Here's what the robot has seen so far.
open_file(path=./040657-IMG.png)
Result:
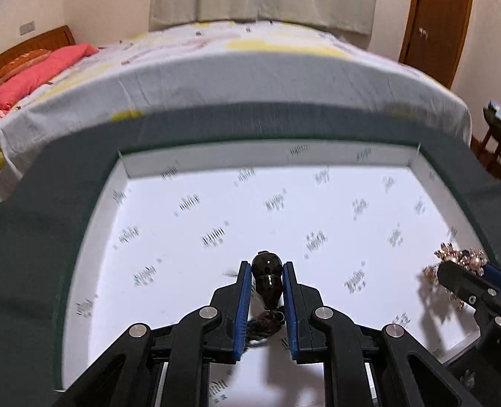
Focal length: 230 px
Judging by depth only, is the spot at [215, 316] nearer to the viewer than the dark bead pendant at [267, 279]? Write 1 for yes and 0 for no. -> 1
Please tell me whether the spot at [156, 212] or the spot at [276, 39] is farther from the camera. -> The spot at [276, 39].
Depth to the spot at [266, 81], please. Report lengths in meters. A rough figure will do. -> 0.36 m.
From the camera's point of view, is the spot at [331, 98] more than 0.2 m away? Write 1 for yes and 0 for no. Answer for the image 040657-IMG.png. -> 1
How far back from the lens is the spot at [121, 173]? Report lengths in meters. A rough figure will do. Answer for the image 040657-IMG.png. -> 0.20 m.
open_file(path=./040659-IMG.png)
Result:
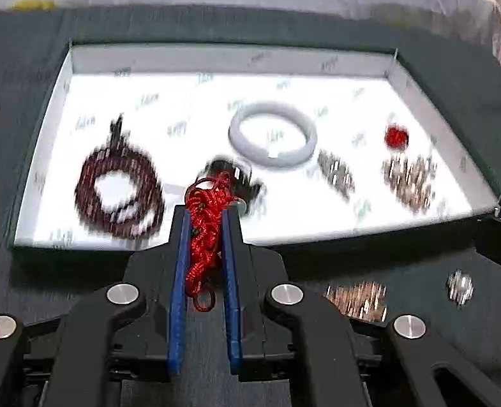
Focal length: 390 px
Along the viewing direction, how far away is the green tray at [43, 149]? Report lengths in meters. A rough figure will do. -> 0.24 m.
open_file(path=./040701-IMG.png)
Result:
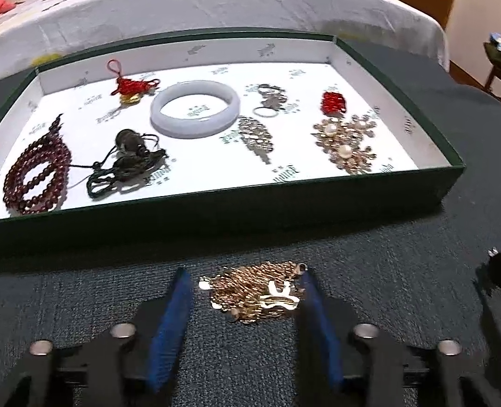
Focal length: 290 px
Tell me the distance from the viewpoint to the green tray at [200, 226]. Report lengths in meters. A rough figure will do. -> 0.13 m.
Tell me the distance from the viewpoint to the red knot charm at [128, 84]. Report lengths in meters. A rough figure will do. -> 0.21 m.
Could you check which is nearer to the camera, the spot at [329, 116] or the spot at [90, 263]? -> The spot at [90, 263].
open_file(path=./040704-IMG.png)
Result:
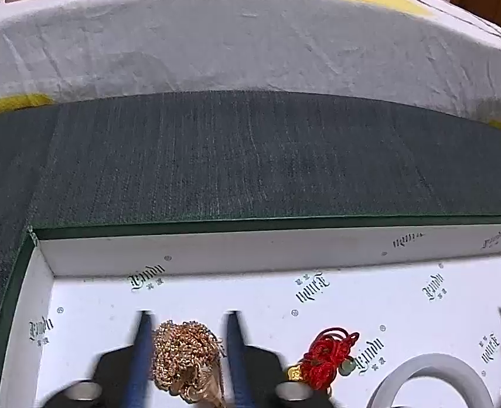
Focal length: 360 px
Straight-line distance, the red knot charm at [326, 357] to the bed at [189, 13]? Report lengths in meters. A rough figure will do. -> 0.30 m.
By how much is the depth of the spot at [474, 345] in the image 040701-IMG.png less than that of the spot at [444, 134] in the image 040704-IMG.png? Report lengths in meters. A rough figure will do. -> 0.22 m.
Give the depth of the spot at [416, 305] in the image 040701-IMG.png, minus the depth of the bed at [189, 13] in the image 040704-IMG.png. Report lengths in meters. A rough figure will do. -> -0.17 m.
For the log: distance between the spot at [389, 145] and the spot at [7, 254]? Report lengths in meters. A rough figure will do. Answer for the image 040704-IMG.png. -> 0.29 m.
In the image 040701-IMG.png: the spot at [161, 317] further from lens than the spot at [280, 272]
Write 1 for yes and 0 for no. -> 0
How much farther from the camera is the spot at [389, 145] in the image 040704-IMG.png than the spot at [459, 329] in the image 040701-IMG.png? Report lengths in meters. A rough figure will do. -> 0.18 m.
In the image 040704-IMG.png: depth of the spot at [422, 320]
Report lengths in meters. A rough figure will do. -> 0.16 m.
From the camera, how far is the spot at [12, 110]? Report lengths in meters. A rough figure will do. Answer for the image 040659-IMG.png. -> 0.28 m.
